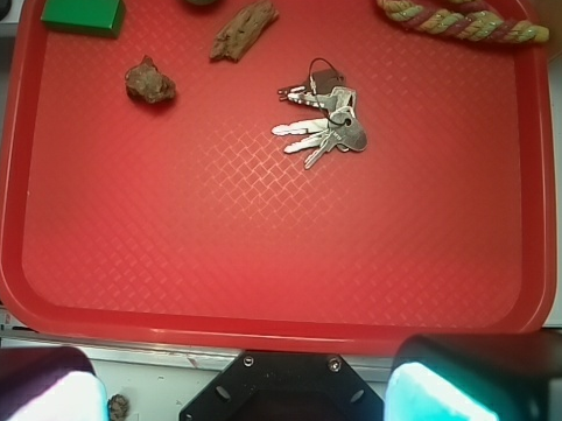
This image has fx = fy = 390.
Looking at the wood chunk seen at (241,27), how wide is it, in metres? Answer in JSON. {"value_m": 0.024}
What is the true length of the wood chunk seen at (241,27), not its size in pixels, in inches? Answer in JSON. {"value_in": 2.3}
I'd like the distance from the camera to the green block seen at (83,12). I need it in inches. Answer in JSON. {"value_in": 11.5}
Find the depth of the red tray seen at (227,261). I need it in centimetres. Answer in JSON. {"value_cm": 27.8}
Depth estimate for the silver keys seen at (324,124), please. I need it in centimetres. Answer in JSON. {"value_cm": 28.1}
